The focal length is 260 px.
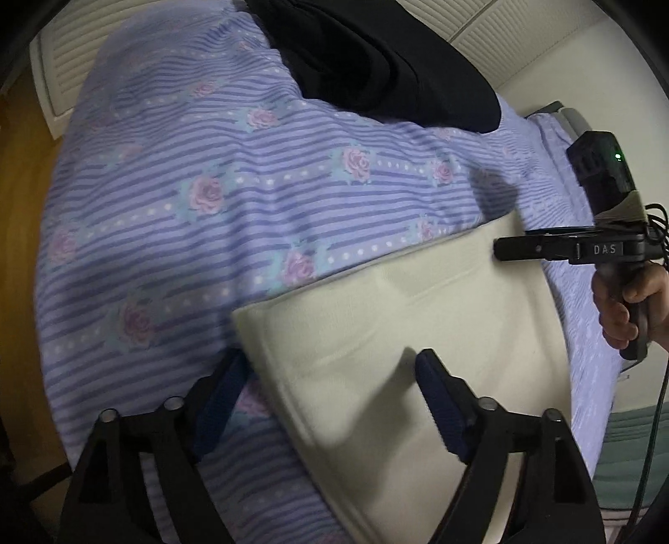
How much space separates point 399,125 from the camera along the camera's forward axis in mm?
161

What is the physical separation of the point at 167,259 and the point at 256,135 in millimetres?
81

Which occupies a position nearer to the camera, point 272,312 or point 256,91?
point 272,312

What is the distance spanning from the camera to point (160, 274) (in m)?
0.091

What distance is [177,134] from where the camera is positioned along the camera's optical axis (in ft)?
0.321

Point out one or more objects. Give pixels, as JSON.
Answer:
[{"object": "black garment", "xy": [376, 63]}, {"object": "white louvered door", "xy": [58, 71]}]

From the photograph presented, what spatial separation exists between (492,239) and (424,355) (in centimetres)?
11.8

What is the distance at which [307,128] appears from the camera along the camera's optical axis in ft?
0.410

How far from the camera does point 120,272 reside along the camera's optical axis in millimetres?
83

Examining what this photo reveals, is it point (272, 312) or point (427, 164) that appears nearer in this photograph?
point (272, 312)

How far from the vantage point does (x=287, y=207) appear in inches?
4.48

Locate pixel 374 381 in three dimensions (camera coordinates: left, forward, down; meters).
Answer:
(-0.018, 0.105, 0.042)

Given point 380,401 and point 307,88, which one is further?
point 307,88

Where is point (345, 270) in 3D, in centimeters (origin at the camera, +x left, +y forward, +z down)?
(-0.6, 11.5, -0.6)

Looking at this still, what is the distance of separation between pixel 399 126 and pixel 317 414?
0.192 metres

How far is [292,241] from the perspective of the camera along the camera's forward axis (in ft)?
0.364

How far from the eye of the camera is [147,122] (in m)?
0.097

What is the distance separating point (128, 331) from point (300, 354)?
7.5 cm
